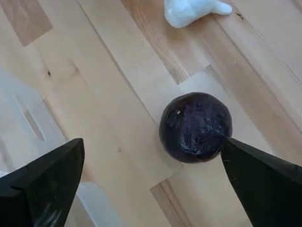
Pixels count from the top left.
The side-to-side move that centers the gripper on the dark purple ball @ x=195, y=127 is 1.6 in to the right.
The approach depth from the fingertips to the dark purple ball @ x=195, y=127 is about 2.5 in.
